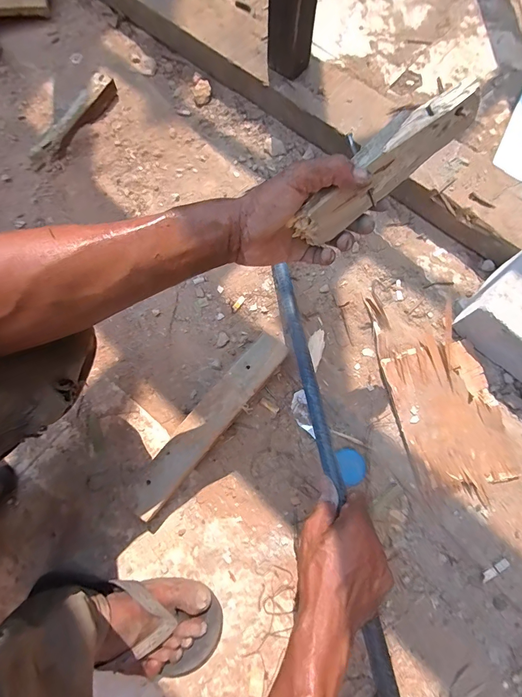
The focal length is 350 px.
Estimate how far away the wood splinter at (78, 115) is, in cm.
69.6
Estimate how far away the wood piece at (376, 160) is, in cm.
30.9
